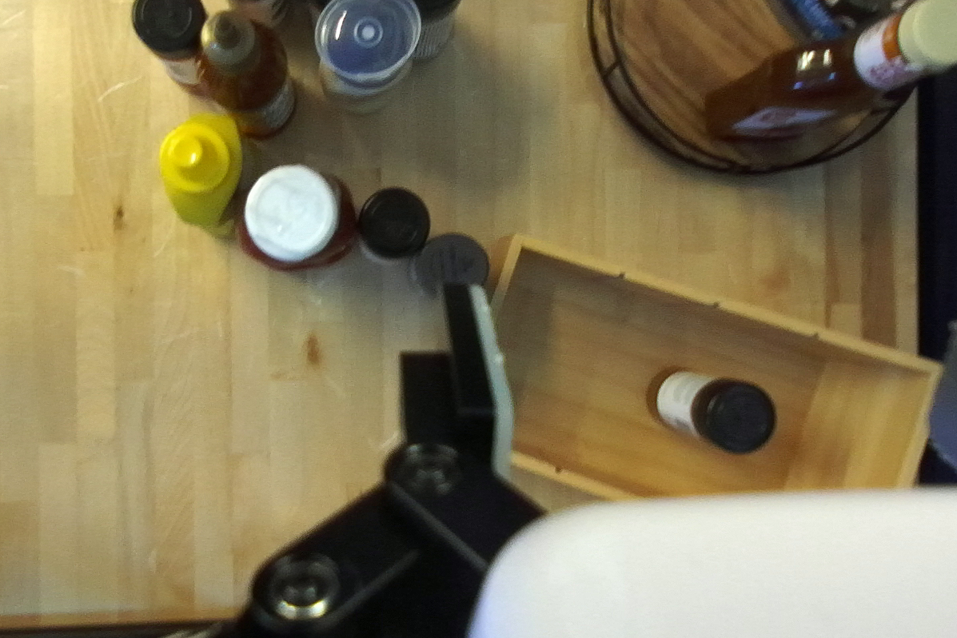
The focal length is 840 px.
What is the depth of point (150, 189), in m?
0.620
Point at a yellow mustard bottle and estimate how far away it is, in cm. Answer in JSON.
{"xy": [199, 150], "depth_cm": 47.2}
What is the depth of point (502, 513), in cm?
10.5
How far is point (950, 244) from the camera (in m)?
0.826
